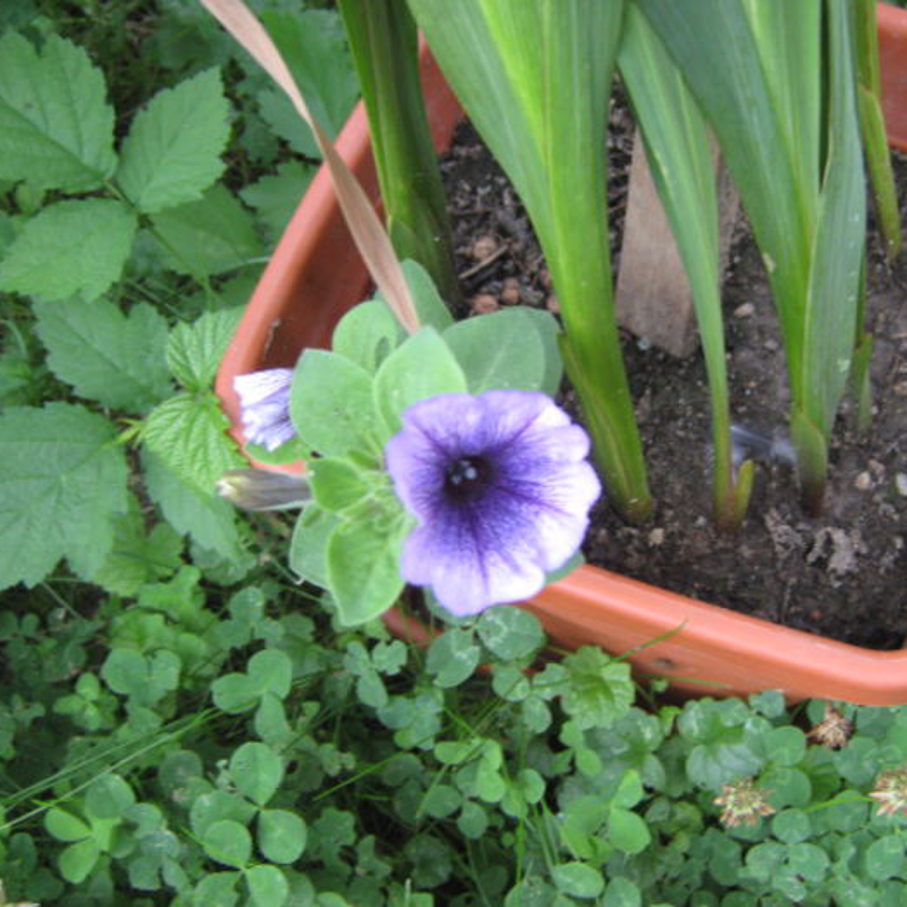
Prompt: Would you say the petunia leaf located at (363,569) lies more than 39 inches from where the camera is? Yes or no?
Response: no

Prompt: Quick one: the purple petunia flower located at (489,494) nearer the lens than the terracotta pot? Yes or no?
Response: yes

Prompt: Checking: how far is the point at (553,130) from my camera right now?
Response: 19.1 inches

